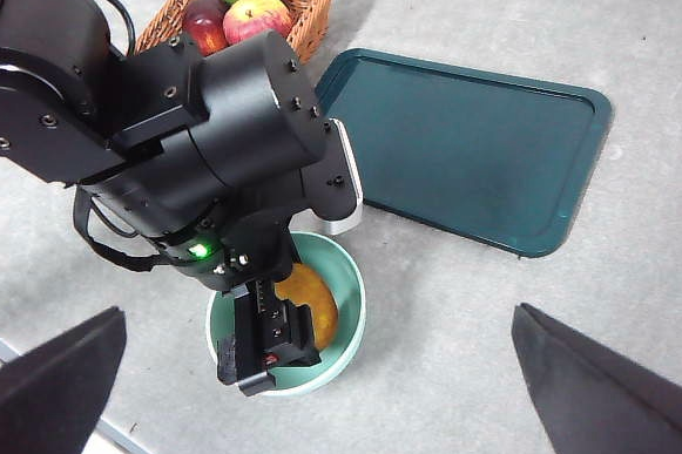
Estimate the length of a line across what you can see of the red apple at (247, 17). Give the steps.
Physical size ≈ 6.4 cm
Edge pixels: (224, 20), (287, 12)
Apparent size = √((287 − 224)² + (20 − 12)²) = 64 px
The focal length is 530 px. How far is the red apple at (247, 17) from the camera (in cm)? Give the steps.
Depth = focal length × physical size / apparent size = 530 × 6.4 / 64 = 53.0 cm
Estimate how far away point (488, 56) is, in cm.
51.1
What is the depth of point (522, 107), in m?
0.467
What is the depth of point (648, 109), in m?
0.434
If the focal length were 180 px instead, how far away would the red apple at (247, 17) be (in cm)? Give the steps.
Depth = focal length × physical size / apparent size = 180 × 6.4 / 64 = 18.0 cm
